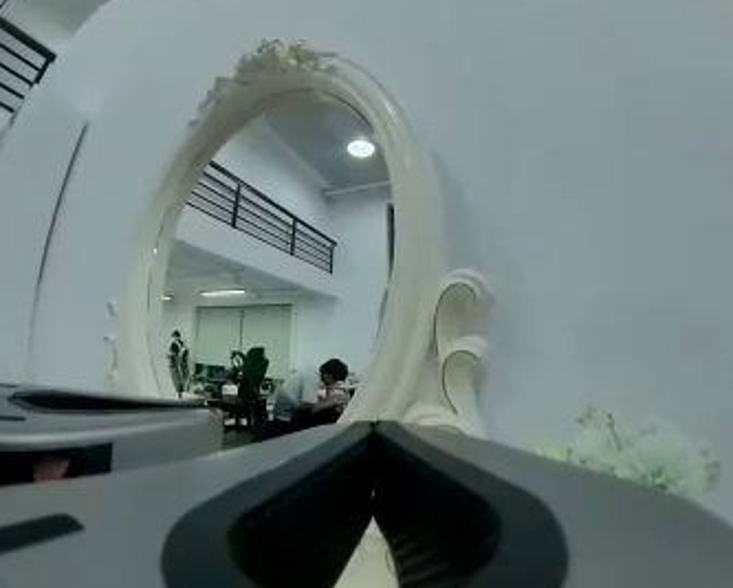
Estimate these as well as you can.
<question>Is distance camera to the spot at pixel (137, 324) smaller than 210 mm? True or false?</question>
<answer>false</answer>
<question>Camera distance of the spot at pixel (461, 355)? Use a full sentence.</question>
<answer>Along the camera's viewing axis, the spot at pixel (461, 355) is 292 mm out.</answer>
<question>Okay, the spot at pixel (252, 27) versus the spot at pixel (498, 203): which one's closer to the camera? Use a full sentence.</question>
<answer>Between the spot at pixel (252, 27) and the spot at pixel (498, 203), the one that comes first in depth is the spot at pixel (498, 203).</answer>
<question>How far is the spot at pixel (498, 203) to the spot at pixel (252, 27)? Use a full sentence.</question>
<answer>The segment joining the spot at pixel (498, 203) and the spot at pixel (252, 27) has a length of 704 mm.</answer>
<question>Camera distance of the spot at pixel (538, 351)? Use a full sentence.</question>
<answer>The range from the camera to the spot at pixel (538, 351) is 300 mm.</answer>
